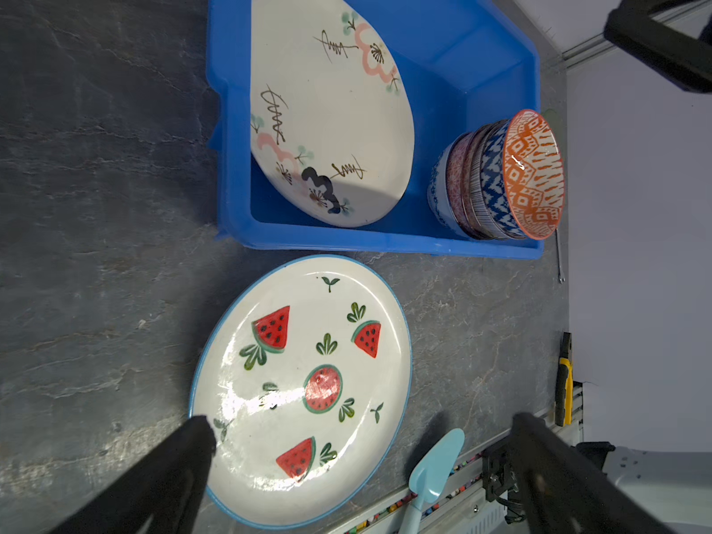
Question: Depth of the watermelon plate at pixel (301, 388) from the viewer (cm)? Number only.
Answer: 25.9

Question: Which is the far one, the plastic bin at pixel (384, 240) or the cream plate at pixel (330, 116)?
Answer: cream plate

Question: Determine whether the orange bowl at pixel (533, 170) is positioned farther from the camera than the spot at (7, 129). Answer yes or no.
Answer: Yes

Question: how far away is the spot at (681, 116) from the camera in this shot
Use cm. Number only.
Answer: 56.9

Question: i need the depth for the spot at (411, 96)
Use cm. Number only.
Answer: 36.8

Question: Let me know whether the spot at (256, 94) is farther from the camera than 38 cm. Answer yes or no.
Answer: No

